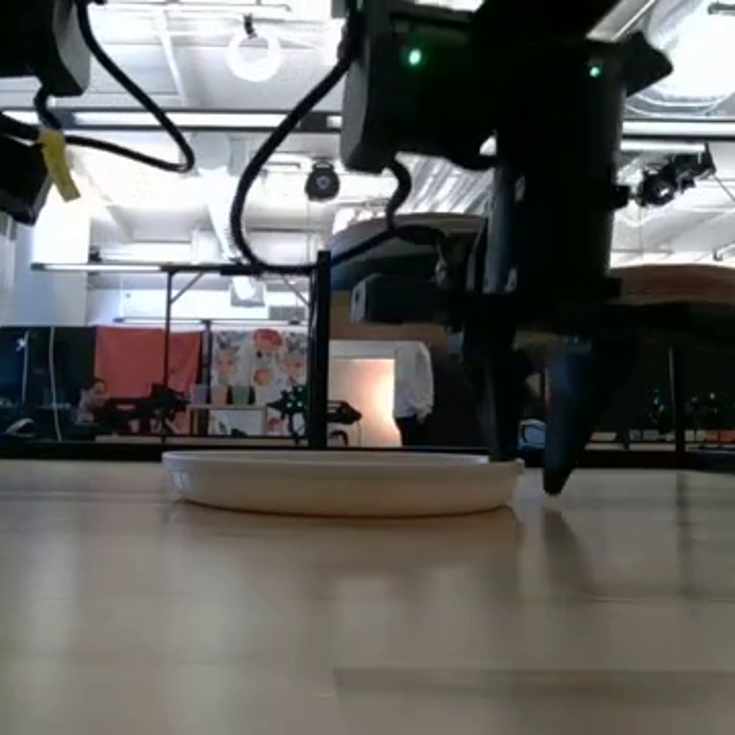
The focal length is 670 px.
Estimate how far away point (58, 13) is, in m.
0.342
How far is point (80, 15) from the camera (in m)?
0.380
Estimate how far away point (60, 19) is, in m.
0.345
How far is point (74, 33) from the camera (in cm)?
36.5
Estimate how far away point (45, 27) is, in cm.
34.3
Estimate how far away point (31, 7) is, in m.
0.339
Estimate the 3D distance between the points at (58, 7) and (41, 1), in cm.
0.8
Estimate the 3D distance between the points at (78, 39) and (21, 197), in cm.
9.4
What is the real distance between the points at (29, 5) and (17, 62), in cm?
3.1
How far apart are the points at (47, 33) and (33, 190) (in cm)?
8.0
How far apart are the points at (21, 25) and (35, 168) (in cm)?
7.1
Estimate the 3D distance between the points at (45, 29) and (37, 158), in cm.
6.5
